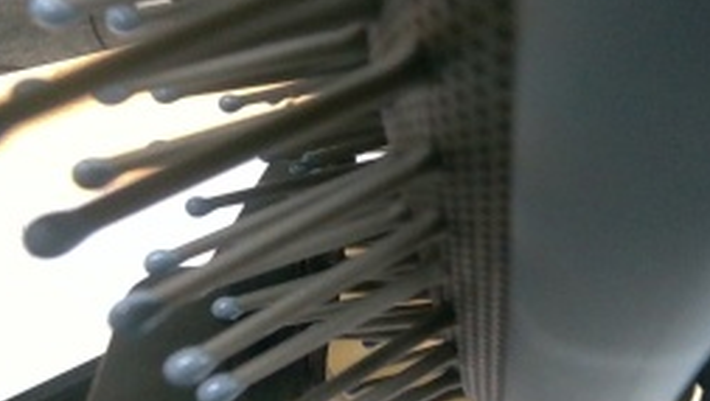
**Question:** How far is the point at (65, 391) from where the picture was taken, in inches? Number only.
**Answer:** 2.9

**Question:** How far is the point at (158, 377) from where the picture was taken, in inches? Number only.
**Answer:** 2.7

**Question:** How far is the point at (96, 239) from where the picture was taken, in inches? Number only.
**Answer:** 9.7

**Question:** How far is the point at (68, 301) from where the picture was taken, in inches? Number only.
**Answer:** 9.1

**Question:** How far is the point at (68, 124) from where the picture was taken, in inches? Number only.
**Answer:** 11.7

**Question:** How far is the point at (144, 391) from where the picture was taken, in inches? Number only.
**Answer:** 2.6

